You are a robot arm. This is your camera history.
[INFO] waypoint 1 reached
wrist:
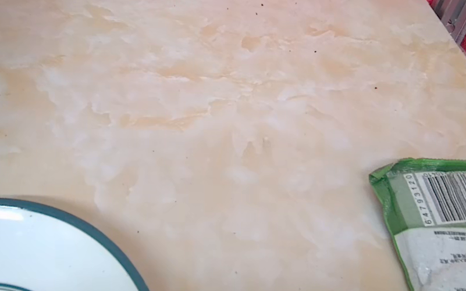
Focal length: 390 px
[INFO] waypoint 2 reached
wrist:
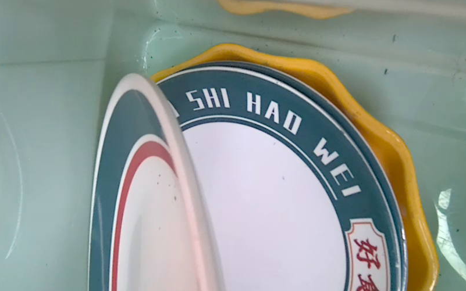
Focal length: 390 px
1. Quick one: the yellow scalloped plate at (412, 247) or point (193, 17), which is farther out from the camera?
point (193, 17)
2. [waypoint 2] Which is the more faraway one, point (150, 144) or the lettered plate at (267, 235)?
the lettered plate at (267, 235)
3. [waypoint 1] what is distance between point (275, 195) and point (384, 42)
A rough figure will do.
20 cm
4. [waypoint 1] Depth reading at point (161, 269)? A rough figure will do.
19 cm
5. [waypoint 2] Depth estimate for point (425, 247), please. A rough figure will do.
18 cm
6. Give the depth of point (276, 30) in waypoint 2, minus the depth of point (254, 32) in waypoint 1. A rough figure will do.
-12 cm
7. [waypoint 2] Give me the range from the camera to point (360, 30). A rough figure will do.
20 cm
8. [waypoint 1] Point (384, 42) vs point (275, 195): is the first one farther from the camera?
yes
